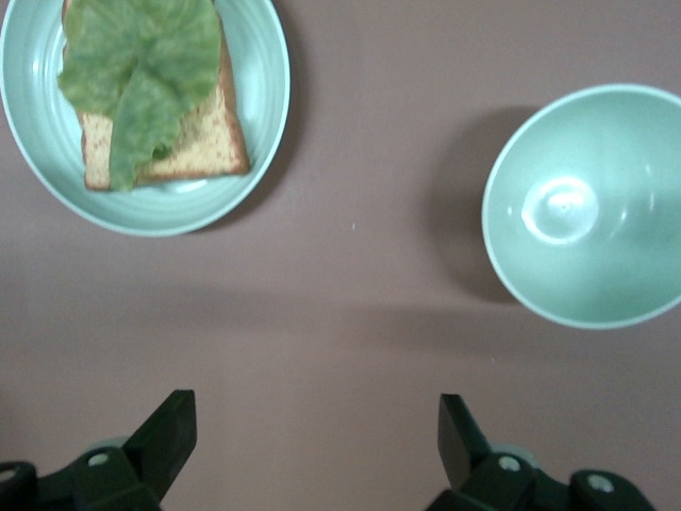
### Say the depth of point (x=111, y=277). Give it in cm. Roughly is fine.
32 centimeters

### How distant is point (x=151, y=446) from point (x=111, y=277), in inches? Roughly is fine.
10 inches

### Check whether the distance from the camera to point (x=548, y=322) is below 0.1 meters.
no

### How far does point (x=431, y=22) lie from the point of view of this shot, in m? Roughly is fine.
0.27 meters

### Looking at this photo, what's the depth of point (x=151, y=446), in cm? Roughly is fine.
12 centimeters

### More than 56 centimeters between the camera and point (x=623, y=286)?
no

